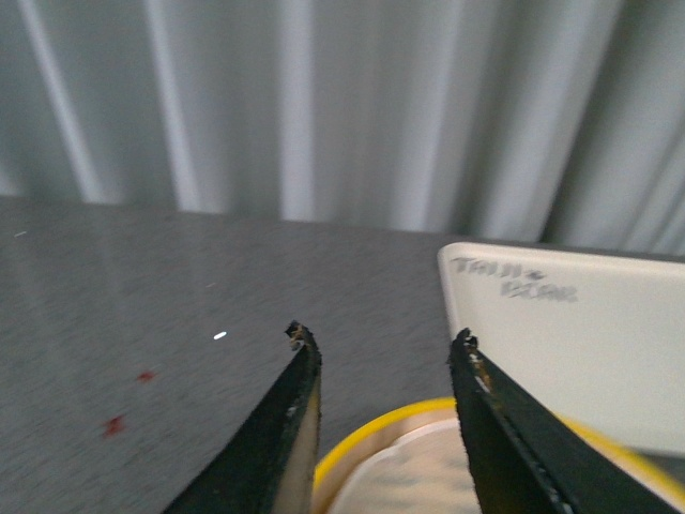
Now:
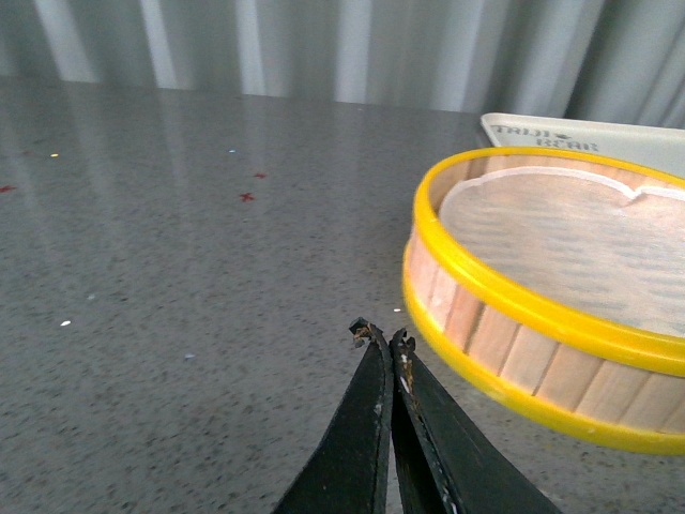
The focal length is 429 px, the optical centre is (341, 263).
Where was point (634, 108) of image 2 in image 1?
[619, 238]
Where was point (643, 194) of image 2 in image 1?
hidden
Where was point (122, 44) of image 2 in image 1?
[45, 153]
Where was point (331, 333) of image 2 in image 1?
out of view
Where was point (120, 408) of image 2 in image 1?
out of view
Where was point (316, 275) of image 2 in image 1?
out of view
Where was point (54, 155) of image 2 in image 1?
out of view
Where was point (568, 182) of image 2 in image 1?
hidden
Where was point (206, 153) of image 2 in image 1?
[91, 325]
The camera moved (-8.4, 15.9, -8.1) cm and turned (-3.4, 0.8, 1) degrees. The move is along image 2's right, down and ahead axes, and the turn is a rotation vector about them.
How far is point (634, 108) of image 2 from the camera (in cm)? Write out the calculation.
Match in image 1: (619, 238)
Lens distortion: small
Corrected for the turn = (619, 238) rotated by (3.4, -0.8, -1) degrees = (611, 208)
Shift in y = 208 - 108 = 100 px
Pixels from centre = 208 - 263 = -55 px
Depth = (focal length * move down - pixels from centre * move ahead) / shift = (429 * 15.9 - (-55) * (-8.1)) / 100 = (6821.1 - 445.5) / 100 = 6375.6 / 100 = 63.8 cm
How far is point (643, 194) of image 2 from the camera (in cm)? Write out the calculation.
Match in image 1: hidden, so can't triangulate
Depth: about 31.9 cm
